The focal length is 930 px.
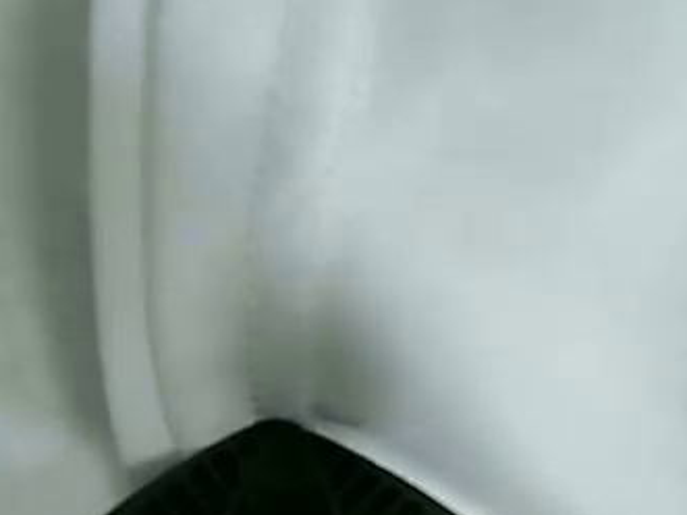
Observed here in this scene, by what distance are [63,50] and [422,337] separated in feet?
0.20

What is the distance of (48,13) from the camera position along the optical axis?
0.403ft

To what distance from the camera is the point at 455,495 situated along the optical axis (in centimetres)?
14.8

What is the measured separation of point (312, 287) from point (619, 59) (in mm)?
55

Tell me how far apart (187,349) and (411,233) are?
0.04 meters

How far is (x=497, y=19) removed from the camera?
134 millimetres

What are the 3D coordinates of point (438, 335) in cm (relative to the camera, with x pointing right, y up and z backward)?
(1.4, -1.1, -13.4)

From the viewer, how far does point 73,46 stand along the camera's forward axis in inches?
4.93

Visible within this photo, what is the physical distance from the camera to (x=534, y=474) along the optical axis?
0.15 meters

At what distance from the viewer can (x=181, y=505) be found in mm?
117

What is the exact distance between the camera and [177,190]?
0.452 ft

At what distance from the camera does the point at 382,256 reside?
13.5 centimetres

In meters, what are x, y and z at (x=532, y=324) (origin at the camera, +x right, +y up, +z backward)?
(0.028, -0.010, -0.140)

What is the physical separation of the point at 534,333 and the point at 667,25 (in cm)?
4.7

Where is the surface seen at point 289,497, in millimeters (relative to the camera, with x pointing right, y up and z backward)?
(-7, -32, -125)

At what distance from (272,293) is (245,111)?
0.090ft

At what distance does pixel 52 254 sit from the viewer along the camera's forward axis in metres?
0.13
